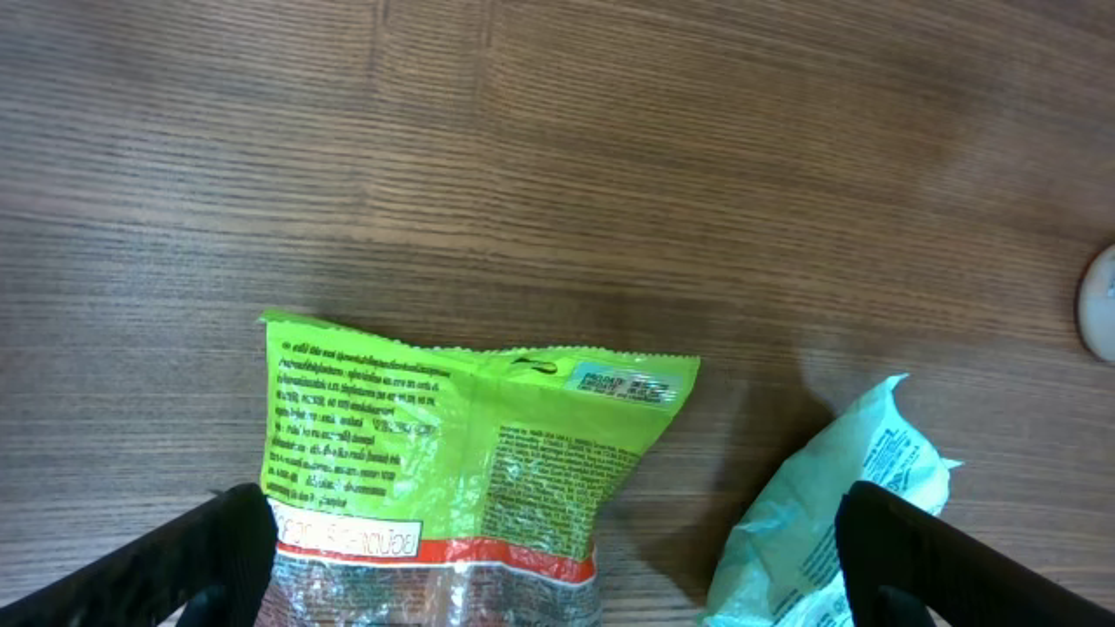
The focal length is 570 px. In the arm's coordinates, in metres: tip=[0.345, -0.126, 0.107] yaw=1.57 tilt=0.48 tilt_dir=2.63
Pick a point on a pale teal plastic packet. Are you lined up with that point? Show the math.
Pale teal plastic packet: at (779, 580)
Where the gripper would land: (487, 407)
Error right in the image ≈ 0.112 m
Error up in the image ≈ -0.072 m
Image right, in the arm's axes = (cos(yaw), sin(yaw)) = (cos(1.57), sin(1.57)) = (0.001, 1.000)
Image up, in the arm's axes = (-sin(yaw), cos(yaw)) = (-1.000, 0.001)
Move = error right · image right + error up · image up = 0.112 · (0.001, 1.000) + (-0.072) · (-1.000, 0.001) = (0.072, 0.112) m
Goal = tip + move = (0.345, -0.126) + (0.072, 0.112) = (0.417, -0.014) m
Distance to move = √(0.072² + 0.112²) = 0.133 m
Lined up (within 0.02 m)? 0.133 ≥ 0.02, so no
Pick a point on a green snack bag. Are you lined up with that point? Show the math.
Green snack bag: at (450, 453)
Where the gripper would land: (487, 407)
Error right in the image ≈ -0.012 m
Error up in the image ≈ -0.015 m
Image right, in the arm's axes = (cos(yaw), sin(yaw)) = (cos(1.57), sin(1.57)) = (0.001, 1.000)
Image up, in the arm's axes = (-sin(yaw), cos(yaw)) = (-1.000, 0.001)
Move = error right · image right + error up · image up = -0.012 · (0.001, 1.000) + (-0.015) · (-1.000, 0.001) = (0.015, -0.012) m
Goal = tip + move = (0.345, -0.126) + (0.015, -0.012) = (0.360, -0.138) m
Distance to move = √(0.015² + (-0.012)²) = 0.019 m
Lined up (within 0.02 m)? 0.019 < 0.02, so yes
